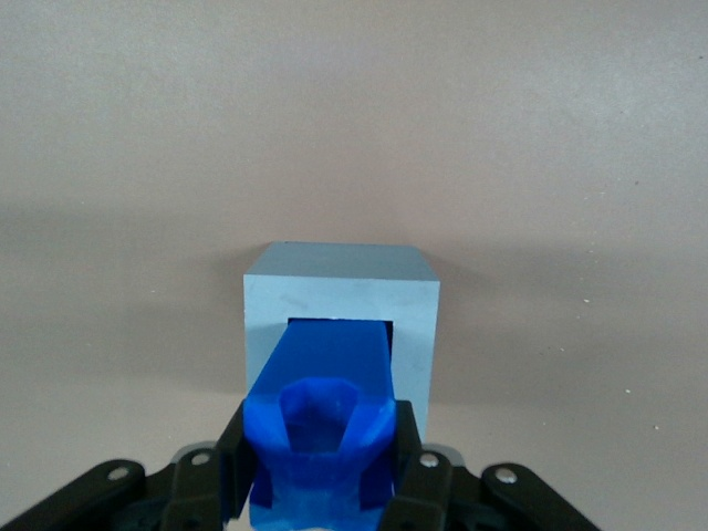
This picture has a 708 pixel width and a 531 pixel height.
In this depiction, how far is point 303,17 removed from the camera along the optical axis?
240 millimetres

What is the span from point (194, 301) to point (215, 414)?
0.084m

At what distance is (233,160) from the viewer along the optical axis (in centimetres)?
25.8

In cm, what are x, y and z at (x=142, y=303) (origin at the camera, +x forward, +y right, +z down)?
(27.7, -14.2, 2.5)

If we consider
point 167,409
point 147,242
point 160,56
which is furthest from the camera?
point 167,409

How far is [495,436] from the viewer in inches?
12.24

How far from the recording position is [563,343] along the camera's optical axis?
29.5cm

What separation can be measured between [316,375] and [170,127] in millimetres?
189

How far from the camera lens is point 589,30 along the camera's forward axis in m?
0.246

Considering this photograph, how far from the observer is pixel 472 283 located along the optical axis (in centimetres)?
28.2

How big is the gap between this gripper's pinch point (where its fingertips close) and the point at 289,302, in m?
0.060

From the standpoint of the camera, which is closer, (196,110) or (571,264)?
(196,110)

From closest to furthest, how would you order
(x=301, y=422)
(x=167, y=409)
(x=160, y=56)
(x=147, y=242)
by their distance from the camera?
1. (x=301, y=422)
2. (x=160, y=56)
3. (x=147, y=242)
4. (x=167, y=409)

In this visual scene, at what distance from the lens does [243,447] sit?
0.124 meters

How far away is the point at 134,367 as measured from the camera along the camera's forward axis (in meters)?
0.288

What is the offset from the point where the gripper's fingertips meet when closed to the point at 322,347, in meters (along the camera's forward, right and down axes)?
(0.012, -0.005, -0.021)

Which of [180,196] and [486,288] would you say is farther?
[486,288]

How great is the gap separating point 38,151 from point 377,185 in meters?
0.204

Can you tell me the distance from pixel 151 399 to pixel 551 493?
10.97 inches

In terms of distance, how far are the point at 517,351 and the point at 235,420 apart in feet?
0.728

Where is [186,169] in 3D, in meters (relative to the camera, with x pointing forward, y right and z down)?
(0.258, -0.105, -0.059)

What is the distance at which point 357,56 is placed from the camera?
0.246m

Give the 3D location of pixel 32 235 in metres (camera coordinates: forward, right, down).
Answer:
(0.264, -0.204, -0.019)

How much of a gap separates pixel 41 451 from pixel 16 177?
19.3cm

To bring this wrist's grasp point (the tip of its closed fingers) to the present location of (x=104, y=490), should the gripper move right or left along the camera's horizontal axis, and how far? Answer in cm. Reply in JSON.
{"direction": "left", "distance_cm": 4.7}

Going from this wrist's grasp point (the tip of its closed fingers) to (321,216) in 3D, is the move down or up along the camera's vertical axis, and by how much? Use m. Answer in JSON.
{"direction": "up", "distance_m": 0.085}

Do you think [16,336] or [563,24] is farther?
[16,336]
